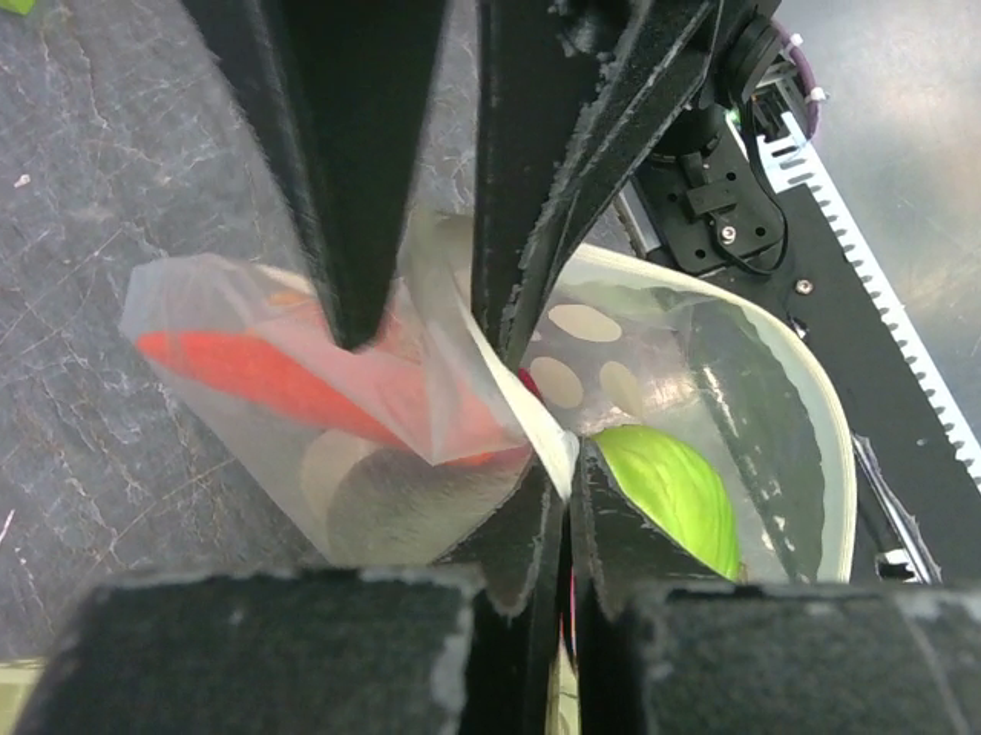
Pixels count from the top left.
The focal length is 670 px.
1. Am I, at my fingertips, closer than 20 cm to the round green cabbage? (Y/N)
Y
